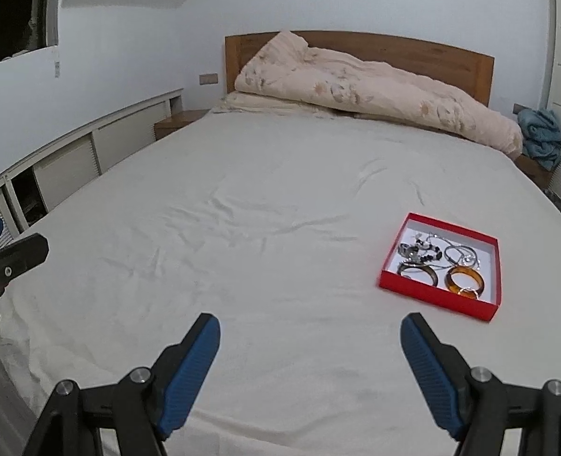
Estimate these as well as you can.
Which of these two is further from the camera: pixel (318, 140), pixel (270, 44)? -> pixel (270, 44)
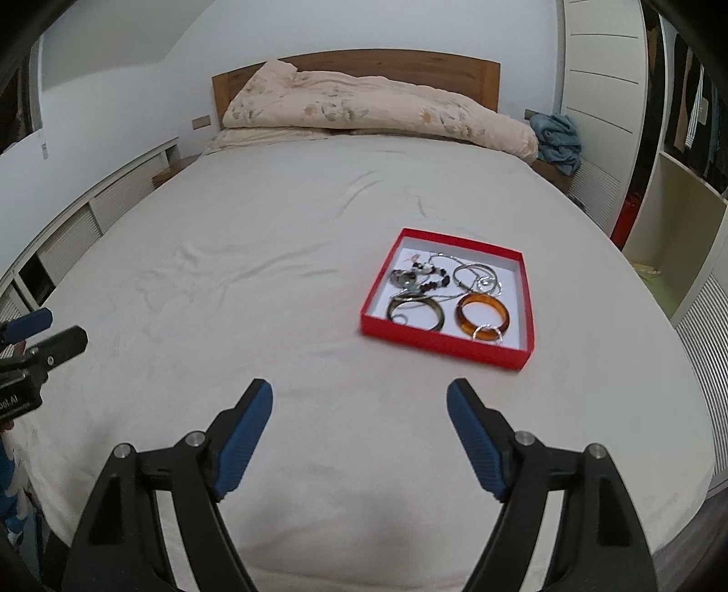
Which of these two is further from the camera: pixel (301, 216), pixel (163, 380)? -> pixel (301, 216)
